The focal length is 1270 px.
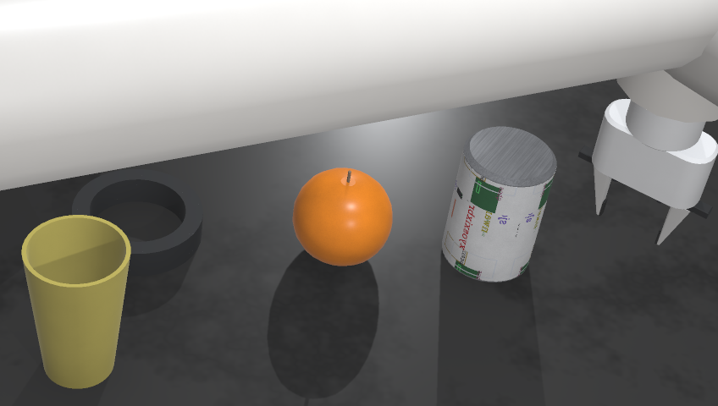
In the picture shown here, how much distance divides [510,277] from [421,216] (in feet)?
0.337

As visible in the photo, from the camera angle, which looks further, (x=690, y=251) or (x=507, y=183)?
(x=690, y=251)

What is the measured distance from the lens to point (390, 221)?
39.80 inches

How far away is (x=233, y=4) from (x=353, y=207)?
51.9cm

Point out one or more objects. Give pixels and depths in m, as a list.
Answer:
- cup (77, 309): 0.838 m

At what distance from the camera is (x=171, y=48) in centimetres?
45.1

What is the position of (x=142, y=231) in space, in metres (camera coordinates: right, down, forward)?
(-0.176, 0.023, 1.033)

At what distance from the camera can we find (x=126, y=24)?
0.439m

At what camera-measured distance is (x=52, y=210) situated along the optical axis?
1.038 metres

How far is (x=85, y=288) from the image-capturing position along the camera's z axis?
824 millimetres

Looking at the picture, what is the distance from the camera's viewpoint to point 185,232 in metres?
1.003

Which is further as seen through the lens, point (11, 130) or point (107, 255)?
point (107, 255)

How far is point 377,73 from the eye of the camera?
1.731 feet

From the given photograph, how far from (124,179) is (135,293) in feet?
0.363

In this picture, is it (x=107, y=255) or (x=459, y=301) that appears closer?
(x=107, y=255)

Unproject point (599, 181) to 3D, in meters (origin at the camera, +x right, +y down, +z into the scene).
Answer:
(0.172, -0.015, 0.910)

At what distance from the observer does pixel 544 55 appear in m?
0.606

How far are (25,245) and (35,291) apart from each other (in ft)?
0.103
